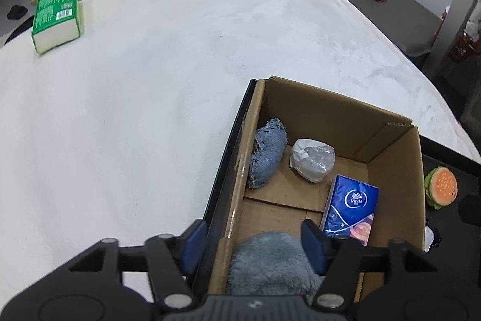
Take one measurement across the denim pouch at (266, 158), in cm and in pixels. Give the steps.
Real span ≈ 6.4 cm
Edges: (262, 186), (274, 118)
Span in pixels = √((274 − 262)² + (186 − 118)²) = 69 px
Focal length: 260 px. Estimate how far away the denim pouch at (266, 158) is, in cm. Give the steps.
Distance from the camera = focal length × real span / span in pixels = 260 × 6.4 / 69 = 24.1 cm
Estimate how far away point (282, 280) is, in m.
0.161
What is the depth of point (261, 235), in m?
0.186
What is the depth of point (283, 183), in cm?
26.4
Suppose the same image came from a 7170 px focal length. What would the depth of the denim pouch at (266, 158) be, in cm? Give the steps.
Distance from the camera = focal length × real span / span in pixels = 7170 × 6.4 / 69 = 665.0 cm
